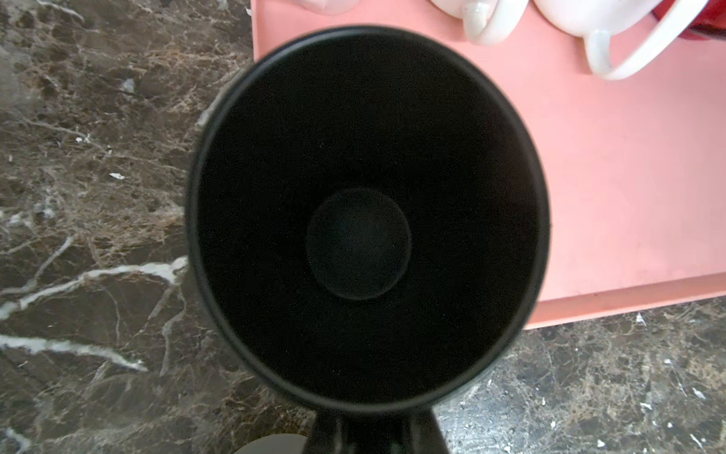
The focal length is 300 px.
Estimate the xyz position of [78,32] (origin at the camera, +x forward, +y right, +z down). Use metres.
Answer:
(0.177, -0.164, -0.105)

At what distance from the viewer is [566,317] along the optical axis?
0.591 ft

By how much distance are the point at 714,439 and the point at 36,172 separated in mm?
435

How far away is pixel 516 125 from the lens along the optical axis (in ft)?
0.251

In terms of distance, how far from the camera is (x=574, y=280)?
19.2cm

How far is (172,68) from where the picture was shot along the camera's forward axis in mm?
181

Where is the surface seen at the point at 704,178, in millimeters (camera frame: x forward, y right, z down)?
(212, 249, -33)

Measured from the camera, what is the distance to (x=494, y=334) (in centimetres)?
7.2

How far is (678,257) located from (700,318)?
4.2 centimetres

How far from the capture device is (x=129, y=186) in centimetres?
17.1

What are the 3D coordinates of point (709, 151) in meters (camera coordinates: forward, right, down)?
(0.215, 0.257, -0.052)

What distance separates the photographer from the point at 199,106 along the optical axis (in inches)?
7.09

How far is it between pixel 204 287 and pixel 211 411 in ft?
0.429

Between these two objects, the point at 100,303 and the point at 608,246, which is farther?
the point at 608,246

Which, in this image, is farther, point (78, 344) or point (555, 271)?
point (555, 271)

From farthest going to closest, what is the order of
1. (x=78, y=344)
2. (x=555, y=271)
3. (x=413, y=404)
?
(x=555, y=271) > (x=78, y=344) > (x=413, y=404)

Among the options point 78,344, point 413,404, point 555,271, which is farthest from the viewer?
point 555,271

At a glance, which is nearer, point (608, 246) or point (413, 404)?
point (413, 404)

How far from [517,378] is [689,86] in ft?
0.797

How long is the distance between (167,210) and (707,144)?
37.0 cm

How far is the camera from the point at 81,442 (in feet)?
0.513

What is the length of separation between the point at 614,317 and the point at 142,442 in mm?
283

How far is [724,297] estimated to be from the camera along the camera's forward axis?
20.7 cm
